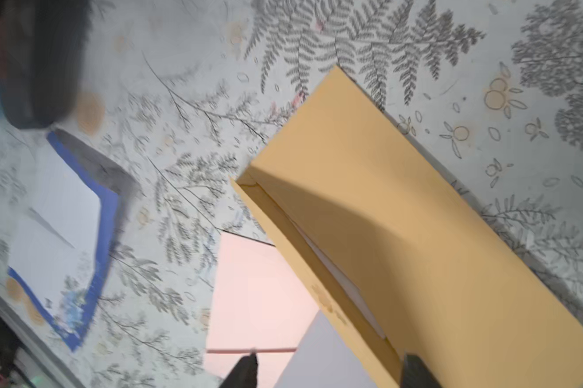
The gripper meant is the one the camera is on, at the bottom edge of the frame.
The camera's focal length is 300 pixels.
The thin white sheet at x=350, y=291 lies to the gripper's right.
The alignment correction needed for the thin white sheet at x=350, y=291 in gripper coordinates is 0.012 m right and 0.046 m down.
